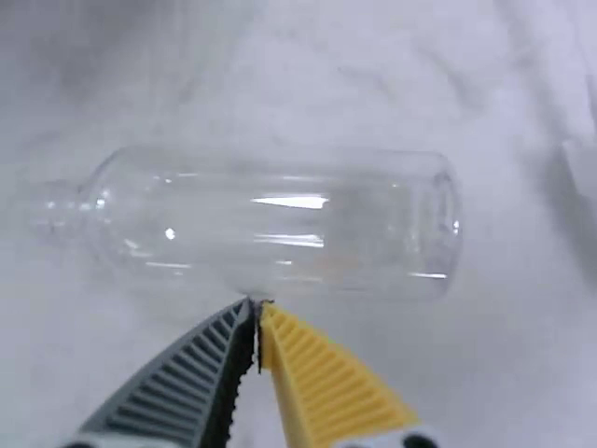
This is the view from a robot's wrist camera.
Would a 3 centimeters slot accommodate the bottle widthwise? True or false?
false
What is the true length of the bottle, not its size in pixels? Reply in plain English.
Around 16.0 centimeters, longest side.
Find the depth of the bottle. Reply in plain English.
I'd estimate 14.9 centimeters.
